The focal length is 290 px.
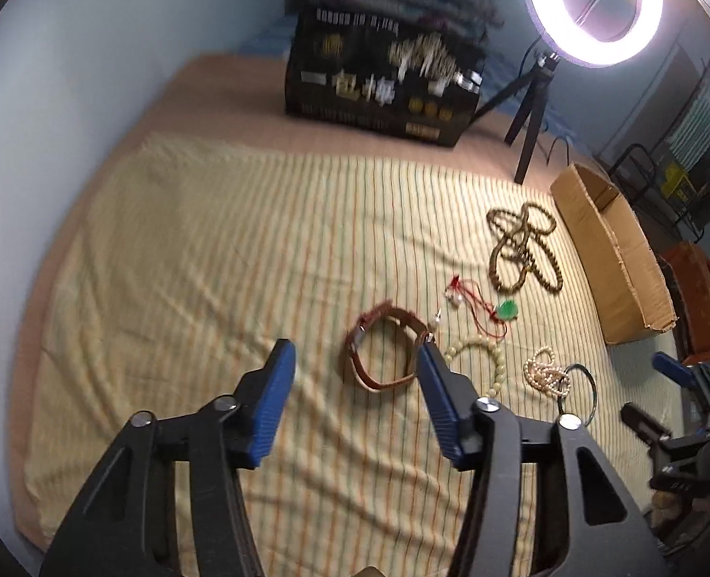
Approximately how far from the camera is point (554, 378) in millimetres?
221

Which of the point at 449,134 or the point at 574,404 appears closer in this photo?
the point at 574,404

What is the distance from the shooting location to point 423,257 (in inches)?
9.98

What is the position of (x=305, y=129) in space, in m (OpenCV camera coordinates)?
(-0.058, -0.186, 0.307)

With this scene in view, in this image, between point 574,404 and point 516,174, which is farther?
point 516,174

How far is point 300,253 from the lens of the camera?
22.8cm

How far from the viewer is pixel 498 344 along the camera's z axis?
0.746 feet

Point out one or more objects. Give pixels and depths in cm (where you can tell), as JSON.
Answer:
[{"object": "brown strap watch", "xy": [383, 381], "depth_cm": 19.9}, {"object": "dark ring bangle", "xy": [588, 386]}, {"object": "pale bead bracelet", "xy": [498, 367]}, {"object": "green pendant", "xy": [507, 310], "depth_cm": 24.1}, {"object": "pearl string", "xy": [546, 377]}, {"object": "black printed bag", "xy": [380, 91], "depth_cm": 28.5}]

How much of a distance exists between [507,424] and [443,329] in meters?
0.164

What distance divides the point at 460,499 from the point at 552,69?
0.480 m

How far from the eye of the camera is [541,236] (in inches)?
12.13

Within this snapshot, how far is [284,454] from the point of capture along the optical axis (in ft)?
0.534

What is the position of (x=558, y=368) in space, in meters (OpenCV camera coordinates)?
(0.191, 0.078, 0.222)

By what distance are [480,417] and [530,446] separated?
0.018 m

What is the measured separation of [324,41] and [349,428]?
0.375 m

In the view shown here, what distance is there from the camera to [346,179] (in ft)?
0.910

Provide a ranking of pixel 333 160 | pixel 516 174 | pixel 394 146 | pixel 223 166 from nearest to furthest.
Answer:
pixel 223 166
pixel 333 160
pixel 394 146
pixel 516 174

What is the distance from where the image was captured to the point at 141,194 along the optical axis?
21.6cm
